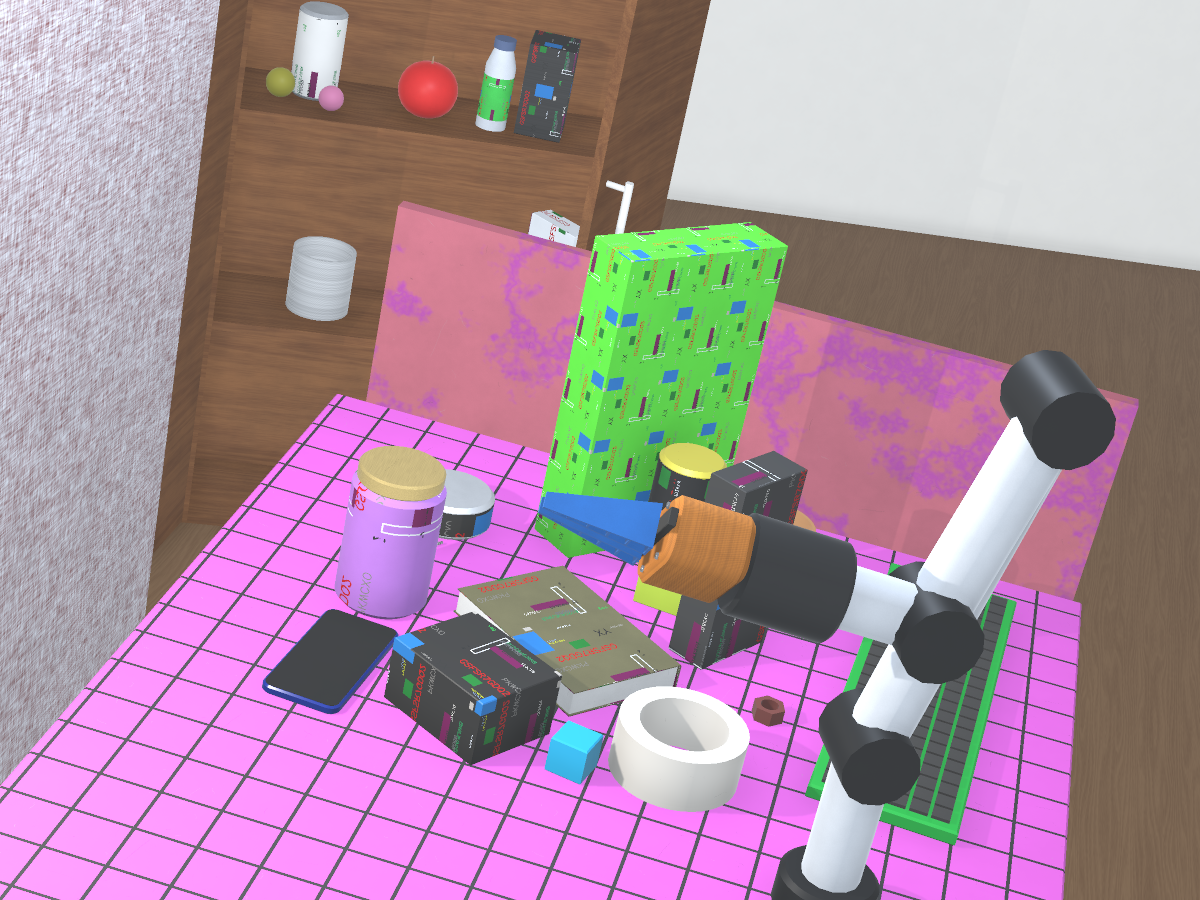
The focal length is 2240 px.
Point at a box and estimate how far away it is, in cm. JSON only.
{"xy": [659, 358], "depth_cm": 210.2}
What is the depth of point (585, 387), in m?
2.10
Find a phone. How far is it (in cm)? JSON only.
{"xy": [330, 661], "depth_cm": 190.5}
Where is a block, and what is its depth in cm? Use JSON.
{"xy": [573, 752], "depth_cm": 182.0}
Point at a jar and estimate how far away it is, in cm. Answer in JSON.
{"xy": [391, 532], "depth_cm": 194.9}
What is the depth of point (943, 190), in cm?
497.8
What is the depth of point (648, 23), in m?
2.79
